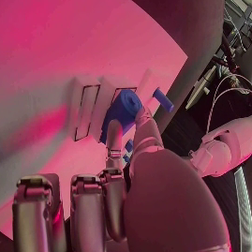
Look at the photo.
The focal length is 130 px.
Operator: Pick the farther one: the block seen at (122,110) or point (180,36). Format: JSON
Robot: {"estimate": "point (180,36)"}
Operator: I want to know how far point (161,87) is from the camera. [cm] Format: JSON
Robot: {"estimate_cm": 26.3}
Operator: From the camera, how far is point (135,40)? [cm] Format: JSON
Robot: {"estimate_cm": 13.0}
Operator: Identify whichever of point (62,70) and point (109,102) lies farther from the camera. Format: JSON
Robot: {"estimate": "point (109,102)"}
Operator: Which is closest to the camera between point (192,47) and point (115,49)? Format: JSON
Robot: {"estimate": "point (115,49)"}
